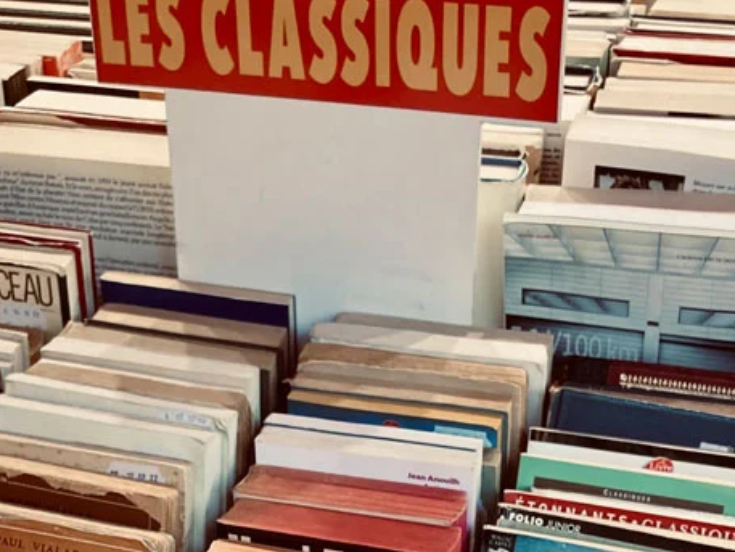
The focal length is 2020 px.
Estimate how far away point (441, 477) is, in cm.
100.6
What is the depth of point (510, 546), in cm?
97.5
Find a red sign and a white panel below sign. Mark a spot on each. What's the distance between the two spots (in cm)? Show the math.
Red sign: at (332, 39), depth ≈ 102.7 cm
White panel below sign: at (327, 203), depth ≈ 109.2 cm
Difference across the image ≈ 7.7 cm
Depth difference = 109.2 - 102.7 = 6.5 cm
Total distance = √(difference across the image² + depth difference²) = √(7.7² + 6.5²) = 10.1 cm
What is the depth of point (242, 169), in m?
1.091
